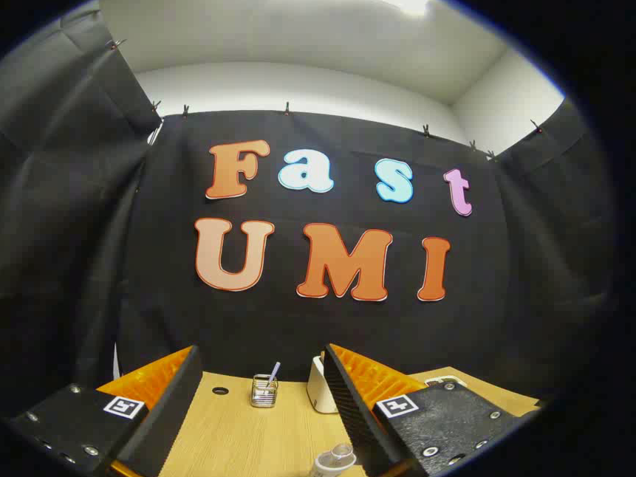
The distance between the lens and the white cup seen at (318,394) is 22.9 inches.
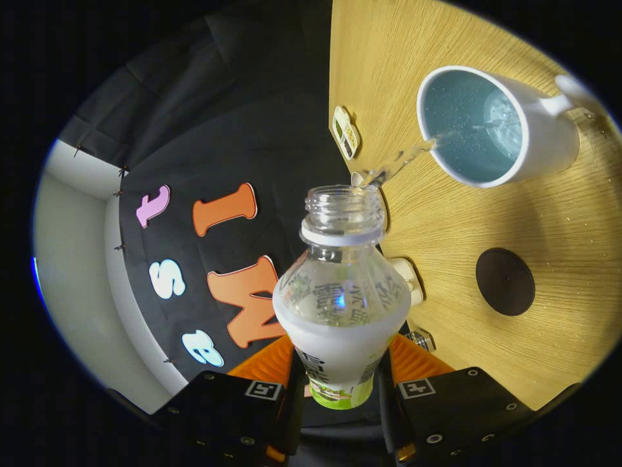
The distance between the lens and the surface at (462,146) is 4.8 inches.
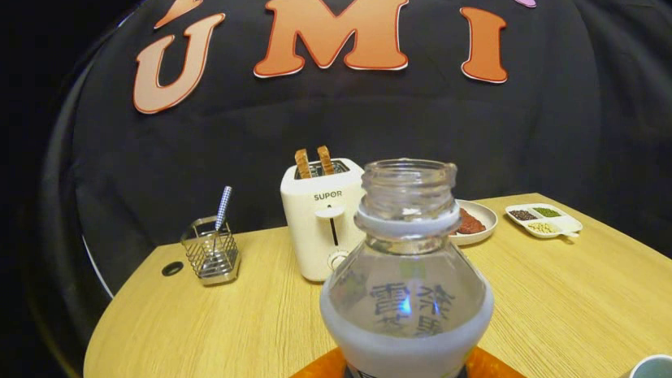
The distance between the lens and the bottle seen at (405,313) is 2.5 inches.
